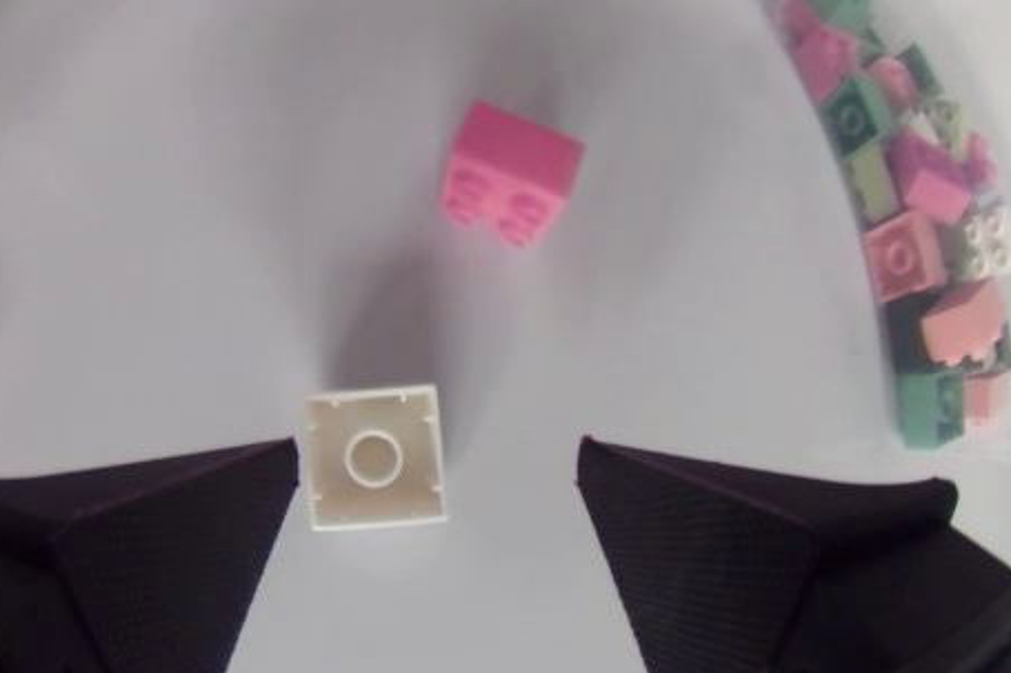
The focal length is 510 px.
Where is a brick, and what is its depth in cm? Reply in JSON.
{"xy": [512, 169], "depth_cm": 11.9}
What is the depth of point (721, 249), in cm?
15.7
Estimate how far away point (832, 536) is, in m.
0.04
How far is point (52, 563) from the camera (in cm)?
3.5
